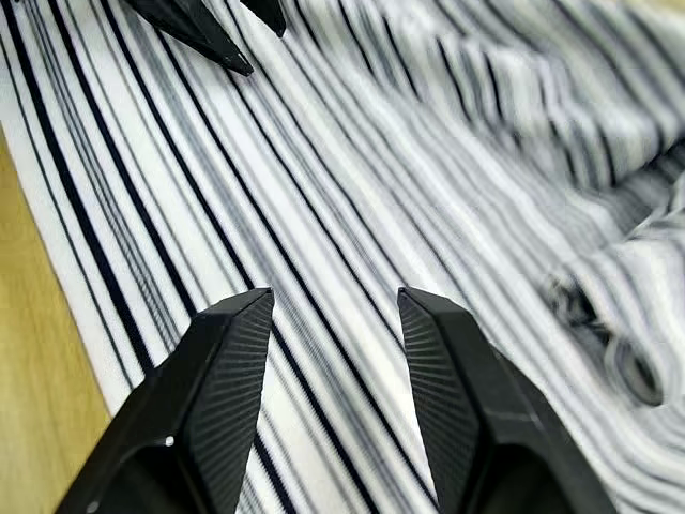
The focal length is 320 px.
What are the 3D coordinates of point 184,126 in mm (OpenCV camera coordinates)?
(-83, -79, 173)

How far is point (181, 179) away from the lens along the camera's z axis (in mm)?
164

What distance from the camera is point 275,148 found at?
0.571ft

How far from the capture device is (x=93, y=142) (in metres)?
0.17

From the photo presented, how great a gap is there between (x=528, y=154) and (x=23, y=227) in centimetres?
26.0

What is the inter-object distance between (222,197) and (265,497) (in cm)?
13.3

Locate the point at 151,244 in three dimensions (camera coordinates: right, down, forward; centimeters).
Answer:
(-8.9, -1.5, 15.2)

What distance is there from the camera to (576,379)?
0.471 feet

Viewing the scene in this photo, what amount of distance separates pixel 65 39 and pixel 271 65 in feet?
0.39

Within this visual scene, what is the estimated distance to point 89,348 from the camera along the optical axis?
0.14m

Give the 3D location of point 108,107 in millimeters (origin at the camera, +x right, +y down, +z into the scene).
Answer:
(-124, -89, 172)

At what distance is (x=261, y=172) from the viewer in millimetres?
169

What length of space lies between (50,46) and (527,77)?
26.4 centimetres

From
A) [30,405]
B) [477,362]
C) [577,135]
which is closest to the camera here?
[477,362]

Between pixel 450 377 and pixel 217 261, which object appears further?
pixel 217 261

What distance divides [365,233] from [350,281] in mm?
26

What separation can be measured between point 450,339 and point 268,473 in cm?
10.0

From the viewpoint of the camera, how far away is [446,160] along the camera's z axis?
18.1 centimetres

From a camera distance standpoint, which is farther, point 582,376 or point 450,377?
point 582,376

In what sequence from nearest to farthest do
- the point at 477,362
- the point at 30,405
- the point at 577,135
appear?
the point at 477,362 < the point at 30,405 < the point at 577,135

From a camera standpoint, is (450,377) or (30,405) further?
(30,405)

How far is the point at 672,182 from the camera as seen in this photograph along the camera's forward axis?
0.17m

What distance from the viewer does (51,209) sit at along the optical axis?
5.95 inches
